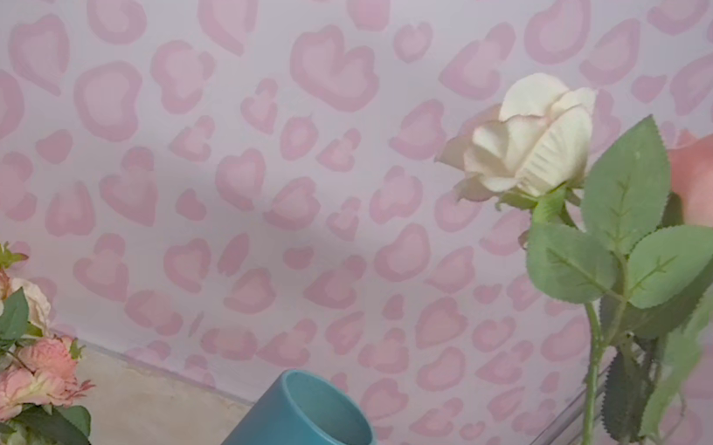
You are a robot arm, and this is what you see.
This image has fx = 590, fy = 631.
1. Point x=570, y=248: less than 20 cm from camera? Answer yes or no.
No
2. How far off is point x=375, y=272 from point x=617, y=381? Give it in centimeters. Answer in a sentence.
A string stretched from point x=617, y=381 to point x=375, y=272 would measure 41.9 cm.
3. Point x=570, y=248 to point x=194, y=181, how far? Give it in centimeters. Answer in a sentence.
The direct distance between point x=570, y=248 and point x=194, y=181 works out to 40.4 cm.
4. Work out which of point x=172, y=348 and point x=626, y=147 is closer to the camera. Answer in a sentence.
Comparing how far point x=172, y=348 and point x=626, y=147 are from the camera, the nearer is point x=626, y=147.
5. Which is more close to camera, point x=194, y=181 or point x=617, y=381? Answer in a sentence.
The nearer to the camera, of point x=194, y=181 and point x=617, y=381, is point x=617, y=381.
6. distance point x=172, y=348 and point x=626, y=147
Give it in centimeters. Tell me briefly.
Straight-line distance, point x=172, y=348 to point x=626, y=147: 52.3 cm.
